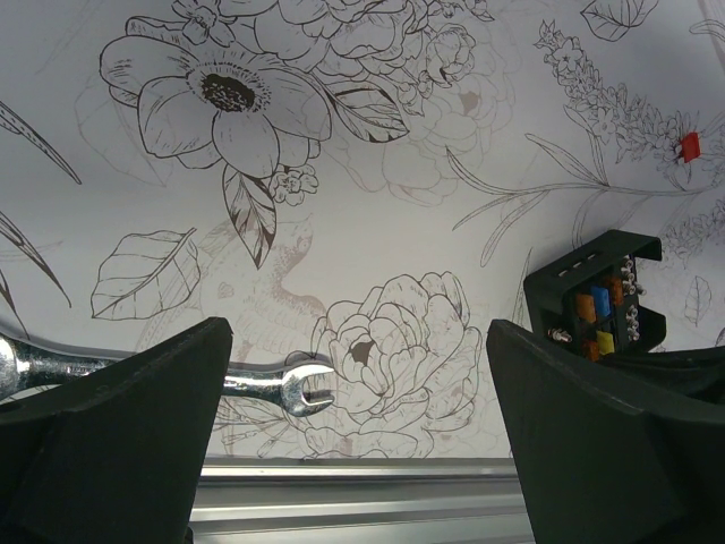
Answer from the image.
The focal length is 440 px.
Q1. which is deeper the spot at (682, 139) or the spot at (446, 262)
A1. the spot at (682, 139)

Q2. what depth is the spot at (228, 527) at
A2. approximately 259 millimeters

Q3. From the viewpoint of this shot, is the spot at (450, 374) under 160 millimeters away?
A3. no

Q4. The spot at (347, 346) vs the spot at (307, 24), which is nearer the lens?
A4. the spot at (307, 24)

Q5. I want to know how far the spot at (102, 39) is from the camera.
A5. approximately 176 millimeters

